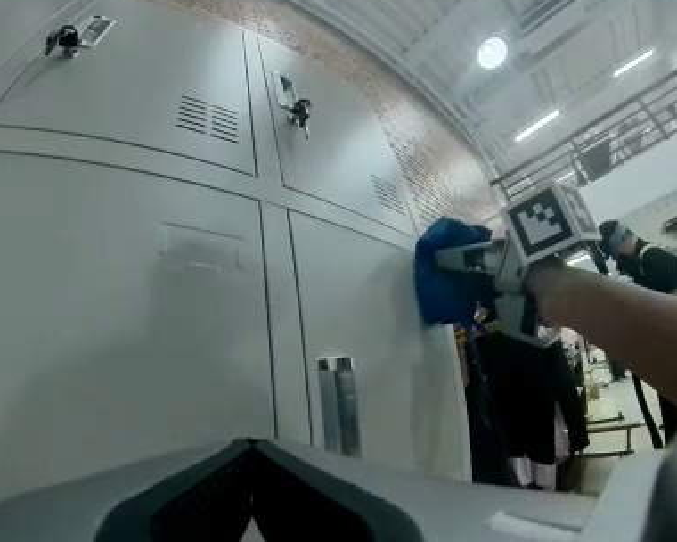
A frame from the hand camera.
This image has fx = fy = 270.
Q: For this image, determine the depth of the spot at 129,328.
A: 12.8 centimetres
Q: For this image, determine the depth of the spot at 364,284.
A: 30.4 centimetres
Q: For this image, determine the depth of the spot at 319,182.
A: 33.0 centimetres
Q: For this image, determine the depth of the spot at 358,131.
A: 49.5 centimetres
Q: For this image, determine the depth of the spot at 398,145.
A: 246.3 centimetres
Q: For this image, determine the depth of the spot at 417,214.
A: 49.7 centimetres
